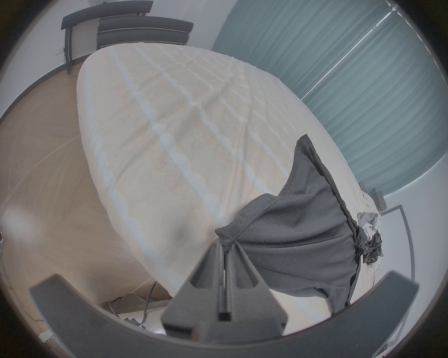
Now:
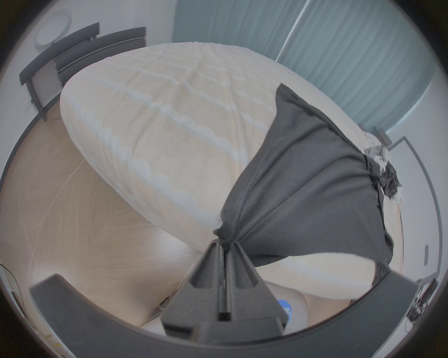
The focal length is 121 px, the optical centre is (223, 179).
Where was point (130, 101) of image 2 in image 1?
[133, 111]
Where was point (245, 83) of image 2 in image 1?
[263, 124]
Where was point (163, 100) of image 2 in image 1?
[168, 124]
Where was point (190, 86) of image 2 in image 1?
[203, 113]
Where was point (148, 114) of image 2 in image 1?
[145, 139]
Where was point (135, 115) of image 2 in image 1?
[131, 133]
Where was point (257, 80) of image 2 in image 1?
[276, 121]
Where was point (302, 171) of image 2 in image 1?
[283, 250]
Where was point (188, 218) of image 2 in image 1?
[154, 269]
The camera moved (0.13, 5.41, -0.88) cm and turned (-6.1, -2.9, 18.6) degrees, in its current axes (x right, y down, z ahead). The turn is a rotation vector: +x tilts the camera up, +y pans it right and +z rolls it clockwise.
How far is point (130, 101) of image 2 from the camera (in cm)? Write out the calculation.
Same point in image 1: (133, 111)
Lens distortion: too large to triangulate
Depth: about 13.0 cm
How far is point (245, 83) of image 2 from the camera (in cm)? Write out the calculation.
Same point in image 1: (263, 124)
Lens distortion: too large to triangulate
Depth: about 23.8 cm
